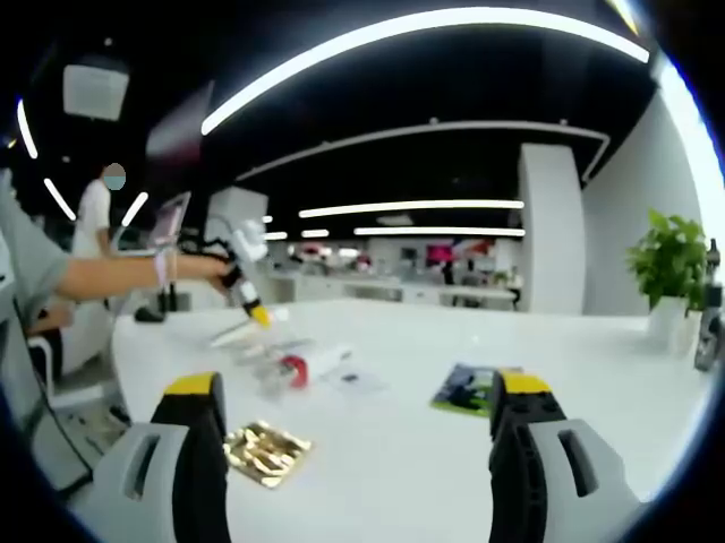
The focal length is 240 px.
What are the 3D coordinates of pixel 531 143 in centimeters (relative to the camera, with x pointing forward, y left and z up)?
(223.6, -228.5, 169.5)

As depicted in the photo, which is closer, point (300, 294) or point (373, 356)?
point (373, 356)

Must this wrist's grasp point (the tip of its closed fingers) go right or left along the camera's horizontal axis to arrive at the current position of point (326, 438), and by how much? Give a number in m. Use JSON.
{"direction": "left", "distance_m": 0.041}

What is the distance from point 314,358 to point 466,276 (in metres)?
4.394

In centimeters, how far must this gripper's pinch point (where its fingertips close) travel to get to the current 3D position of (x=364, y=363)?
28.3

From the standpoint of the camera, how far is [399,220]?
5269 mm

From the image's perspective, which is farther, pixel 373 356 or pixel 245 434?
pixel 373 356

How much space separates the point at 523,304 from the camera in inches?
92.41

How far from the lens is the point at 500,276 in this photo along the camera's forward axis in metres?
4.184

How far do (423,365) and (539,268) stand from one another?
2596 millimetres

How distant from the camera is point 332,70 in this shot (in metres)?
1.879

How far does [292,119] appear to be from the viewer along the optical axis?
271.3 centimetres

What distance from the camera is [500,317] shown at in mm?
851

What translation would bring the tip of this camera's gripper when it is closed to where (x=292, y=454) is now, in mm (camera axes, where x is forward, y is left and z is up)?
(25, 67, -98)

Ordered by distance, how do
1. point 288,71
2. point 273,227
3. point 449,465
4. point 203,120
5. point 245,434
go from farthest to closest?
point 273,227, point 288,71, point 203,120, point 245,434, point 449,465

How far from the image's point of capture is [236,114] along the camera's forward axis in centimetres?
249.3

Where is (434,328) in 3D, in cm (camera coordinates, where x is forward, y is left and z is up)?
(67.4, -22.2, -17.1)

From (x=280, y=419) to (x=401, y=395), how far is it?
0.154 meters

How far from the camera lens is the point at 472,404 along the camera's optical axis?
9.24 inches

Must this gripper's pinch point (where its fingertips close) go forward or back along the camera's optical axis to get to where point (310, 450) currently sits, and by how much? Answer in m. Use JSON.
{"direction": "forward", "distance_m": 0.035}

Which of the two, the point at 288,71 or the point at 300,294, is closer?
the point at 288,71

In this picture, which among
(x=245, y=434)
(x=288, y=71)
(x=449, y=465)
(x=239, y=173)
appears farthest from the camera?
(x=239, y=173)

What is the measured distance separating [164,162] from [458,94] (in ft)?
8.970

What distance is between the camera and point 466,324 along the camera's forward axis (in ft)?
2.436

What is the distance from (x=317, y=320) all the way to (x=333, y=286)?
2462mm

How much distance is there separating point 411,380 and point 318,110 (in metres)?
3.187

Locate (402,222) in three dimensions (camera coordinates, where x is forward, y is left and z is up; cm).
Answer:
(525.2, -97.2, 108.8)
